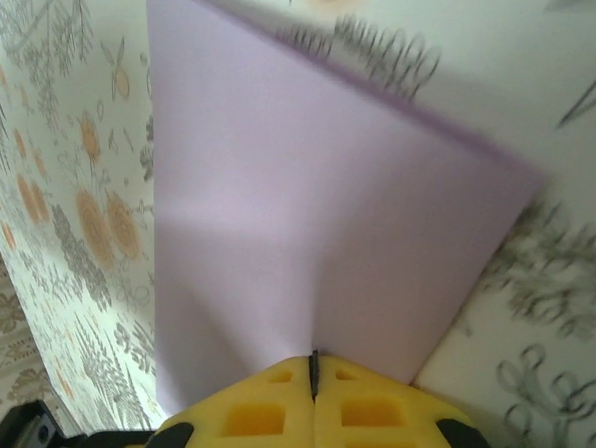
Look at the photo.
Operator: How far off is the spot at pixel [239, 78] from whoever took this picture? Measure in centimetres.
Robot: About 8.4 centimetres.
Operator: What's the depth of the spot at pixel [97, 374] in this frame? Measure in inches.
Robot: About 12.4 inches.
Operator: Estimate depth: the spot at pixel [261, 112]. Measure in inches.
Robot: About 3.2 inches.
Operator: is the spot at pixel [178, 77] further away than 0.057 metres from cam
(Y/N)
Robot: Y.
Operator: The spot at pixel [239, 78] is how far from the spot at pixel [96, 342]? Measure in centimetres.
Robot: About 25.8 centimetres.
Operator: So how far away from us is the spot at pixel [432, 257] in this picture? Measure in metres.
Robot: About 0.063 metres.
